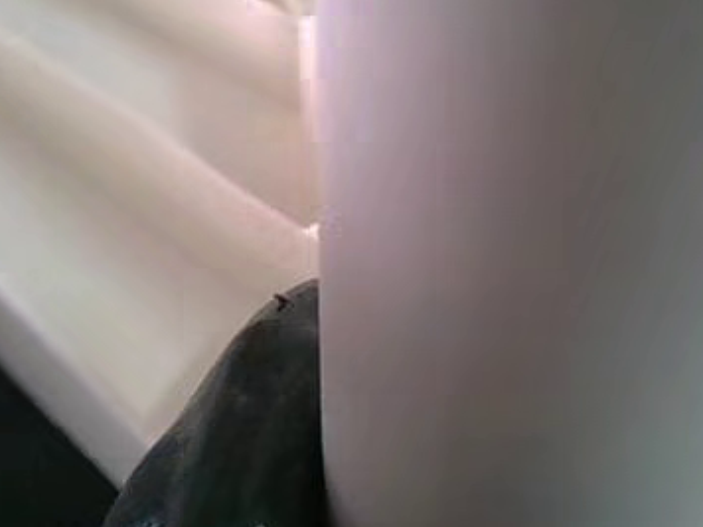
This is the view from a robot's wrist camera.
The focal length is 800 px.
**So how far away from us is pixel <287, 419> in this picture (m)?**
0.064 m.

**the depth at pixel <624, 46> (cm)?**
4.7 cm.

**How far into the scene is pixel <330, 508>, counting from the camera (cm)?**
6.5 cm.

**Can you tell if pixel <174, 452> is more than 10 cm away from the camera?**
No.

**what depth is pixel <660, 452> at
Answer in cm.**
5.1 cm.

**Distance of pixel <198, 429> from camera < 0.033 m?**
No.

